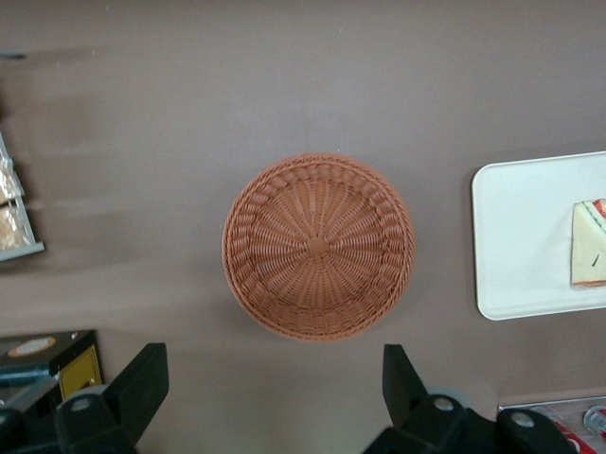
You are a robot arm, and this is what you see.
Operator: Quick one: depth of point (201, 394)? I need it in inches.
Robot: 25.7
Operator: What's the depth to the tray at (521, 237)? I need it in inches.
Robot: 24.2
Operator: Tell me how far into the scene point (358, 247) sits, measured from the camera. I need it in inches.
Robot: 23.7
Operator: I want to know how far point (110, 430) is from the camera. I need it in inches.
Robot: 3.5
Operator: Along the viewing direction, how far away is point (167, 248)? I need it in inches.
Robot: 24.1
Operator: How far is point (110, 430) located from the tray at (521, 237)? I need it in inches.
Robot: 26.3
